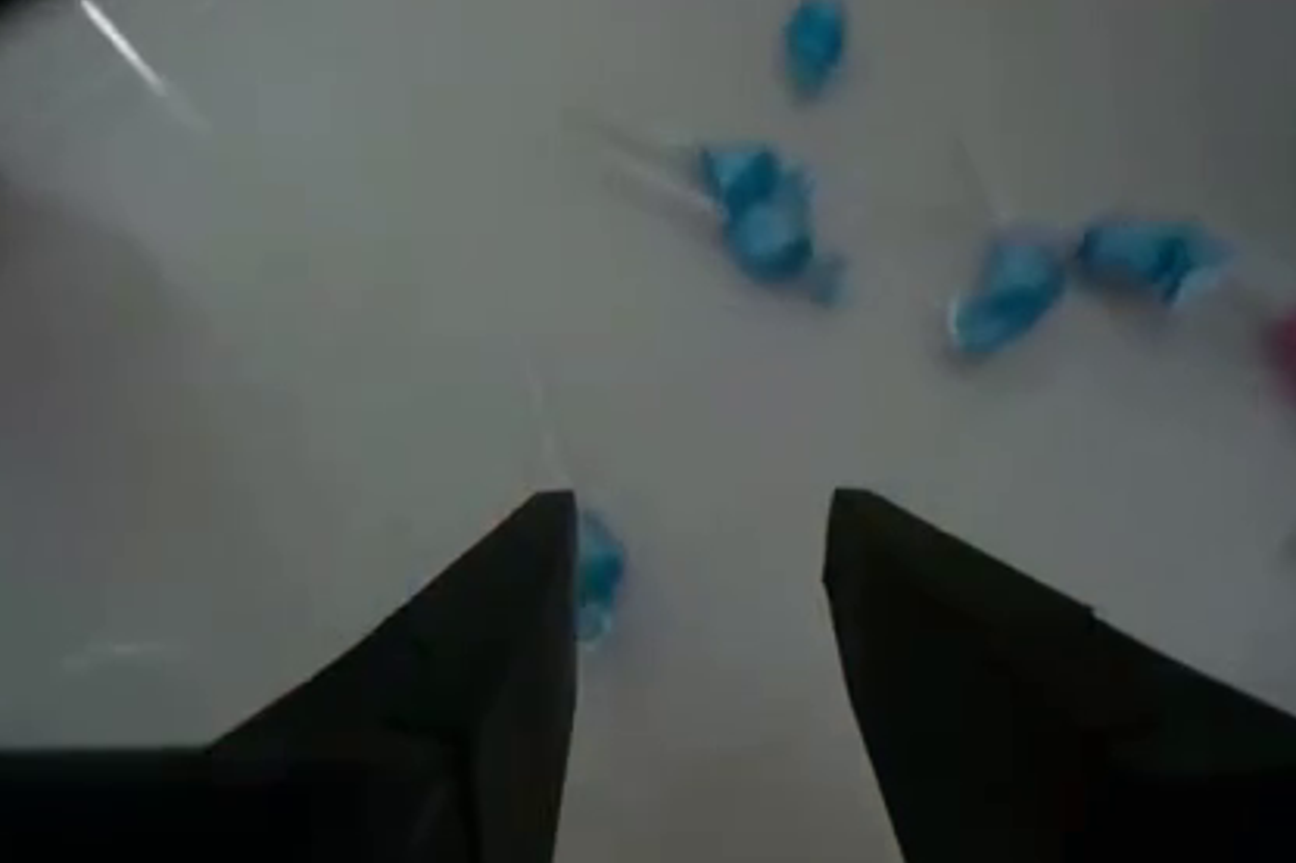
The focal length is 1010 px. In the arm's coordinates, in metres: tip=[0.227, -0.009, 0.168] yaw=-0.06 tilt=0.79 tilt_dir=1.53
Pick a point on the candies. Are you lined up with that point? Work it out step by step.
Candies: at (774, 222)
Where the gripper would land, going straight down: (673, 710)
Error right in the picture: about 0.034 m
Error up in the picture: about 0.136 m
Picture right, in the arm's axes = (cos(yaw), sin(yaw)) = (cos(-0.06), sin(-0.06)) = (0.998, -0.060)
Picture up, in the arm's axes = (-sin(yaw), cos(yaw)) = (0.060, 0.998)
Move = error right * picture right + error up * picture up = 0.034 * (0.998, -0.060) + 0.136 * (0.060, 0.998) = (0.042, 0.134) m
Goal = tip + move = (0.227, -0.009) + (0.042, 0.134) = (0.269, 0.125) m
Length of the move = sqrt(0.042^2 + 0.134^2) = 0.140 m
Lined up (within 0.02 m)? 0.140 >= 0.02, so no
